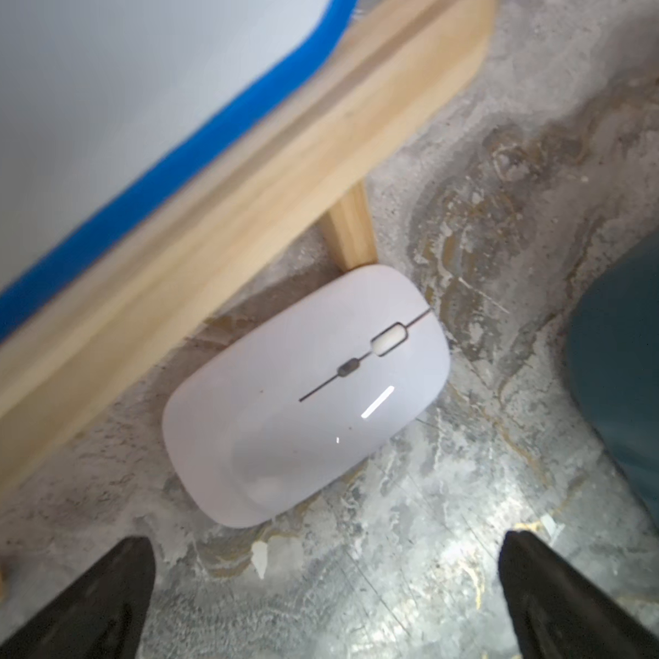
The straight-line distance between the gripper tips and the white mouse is 4.2 cm.
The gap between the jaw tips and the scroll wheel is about 6.5 cm.
